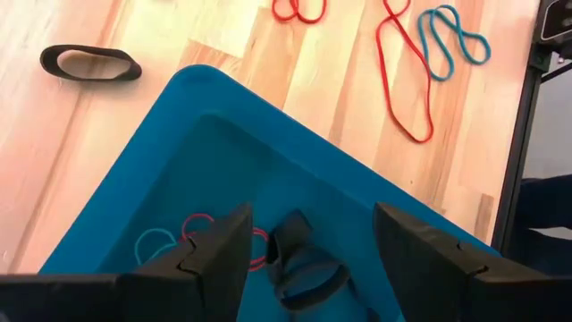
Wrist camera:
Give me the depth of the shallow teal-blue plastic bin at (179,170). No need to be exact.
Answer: 22 centimetres.
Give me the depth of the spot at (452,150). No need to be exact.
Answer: 27 centimetres.
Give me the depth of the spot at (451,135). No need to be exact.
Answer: 27 centimetres.
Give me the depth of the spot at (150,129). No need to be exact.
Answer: 16 centimetres.
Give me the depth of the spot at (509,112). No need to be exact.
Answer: 29 centimetres.
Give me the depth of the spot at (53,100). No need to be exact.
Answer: 20 centimetres.
